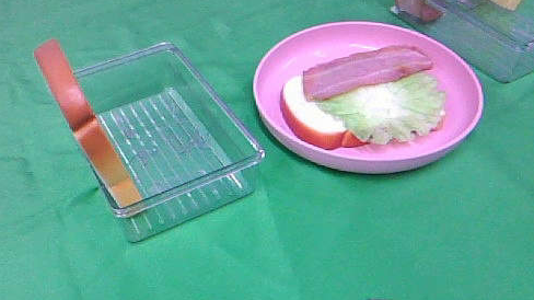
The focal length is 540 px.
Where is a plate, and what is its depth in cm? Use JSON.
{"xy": [310, 47], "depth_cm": 57.9}
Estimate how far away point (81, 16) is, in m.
0.687
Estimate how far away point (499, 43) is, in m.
0.543
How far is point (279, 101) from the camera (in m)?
0.540
